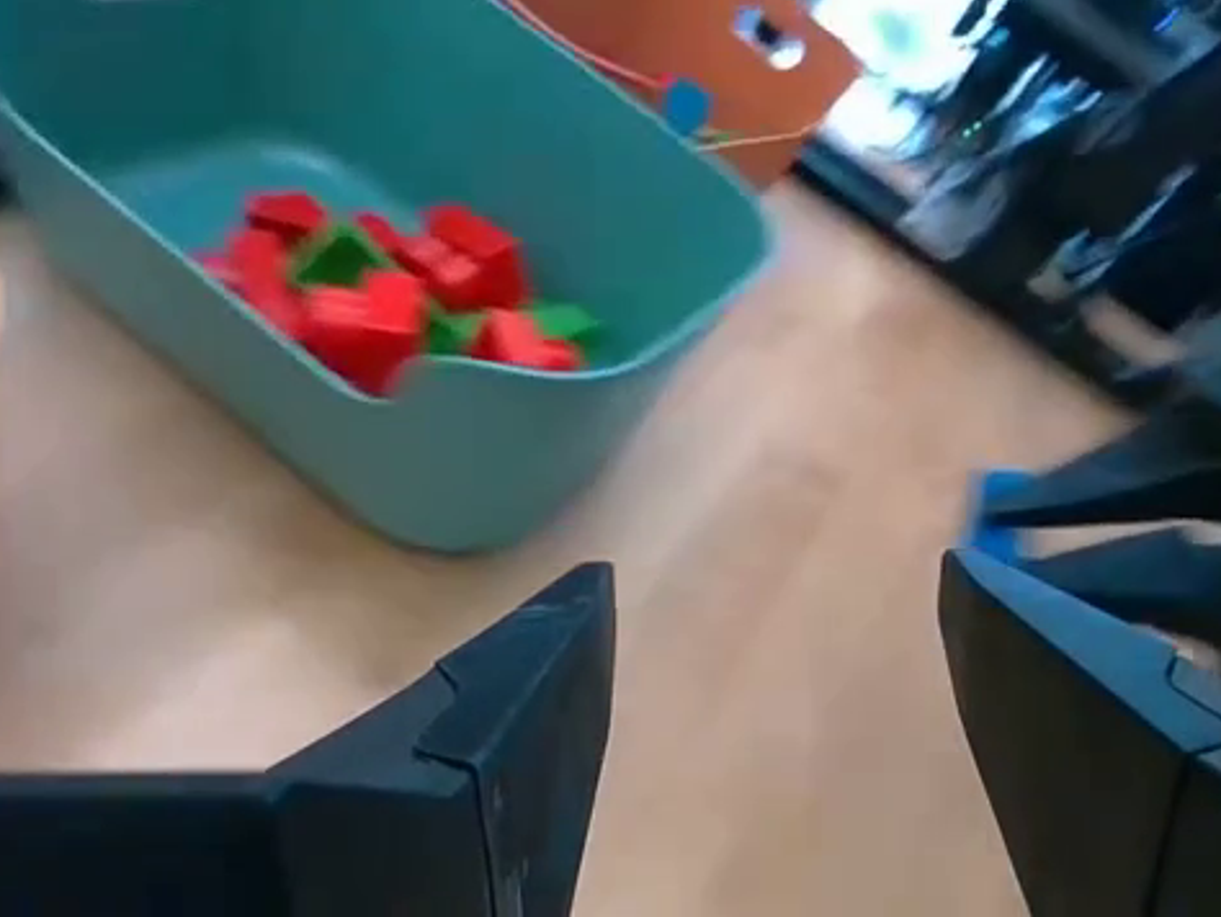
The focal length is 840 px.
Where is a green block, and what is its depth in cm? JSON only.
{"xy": [336, 258], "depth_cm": 32.5}
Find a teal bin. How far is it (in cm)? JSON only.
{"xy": [387, 101], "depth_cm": 40.5}
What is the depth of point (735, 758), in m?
0.312
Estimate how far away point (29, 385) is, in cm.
29.0
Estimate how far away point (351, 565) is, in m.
0.297
